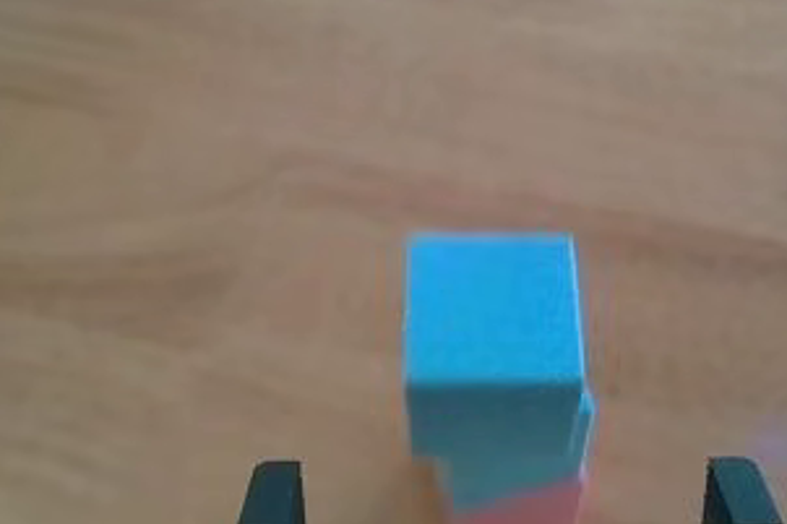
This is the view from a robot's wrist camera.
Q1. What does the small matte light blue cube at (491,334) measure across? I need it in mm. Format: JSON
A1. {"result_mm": 30}

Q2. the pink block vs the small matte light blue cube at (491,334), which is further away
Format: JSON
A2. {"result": "pink block"}

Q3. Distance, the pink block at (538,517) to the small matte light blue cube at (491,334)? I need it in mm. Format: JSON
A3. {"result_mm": 74}

